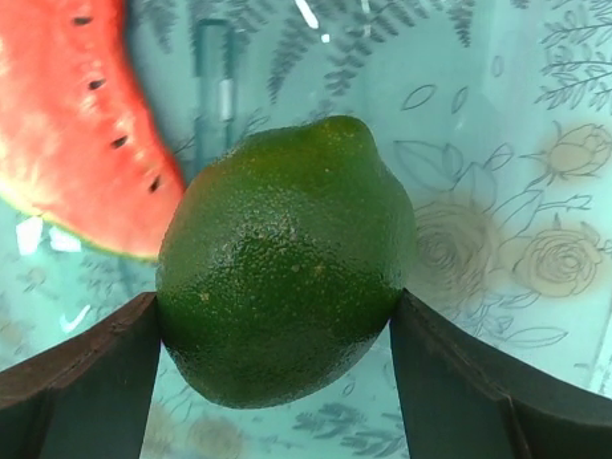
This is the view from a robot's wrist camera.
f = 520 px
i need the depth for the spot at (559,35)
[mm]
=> 164 millimetres
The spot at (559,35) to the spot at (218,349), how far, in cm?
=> 13.9 centimetres
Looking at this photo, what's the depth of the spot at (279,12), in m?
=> 0.177 metres
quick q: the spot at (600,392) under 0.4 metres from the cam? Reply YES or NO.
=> YES
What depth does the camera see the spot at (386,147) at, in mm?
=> 186 millimetres
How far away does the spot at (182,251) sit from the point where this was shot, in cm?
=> 12.5 centimetres
